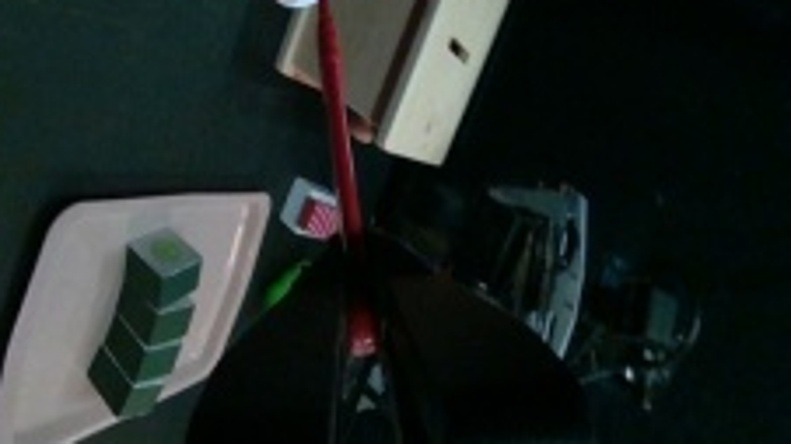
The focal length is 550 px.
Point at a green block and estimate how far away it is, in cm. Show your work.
Location: (162, 270)
Edges: (129, 265), (198, 272)
Size in pixels = √((198 - 129)² + (272 - 265)²) = 69 px
Real size ≈ 4.6 cm
Distance = focal length × real size / size in pixels = 550 × 4.6 / 69 = 36.7 cm
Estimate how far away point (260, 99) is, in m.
0.437
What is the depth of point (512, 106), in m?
0.906
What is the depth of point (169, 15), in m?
0.328
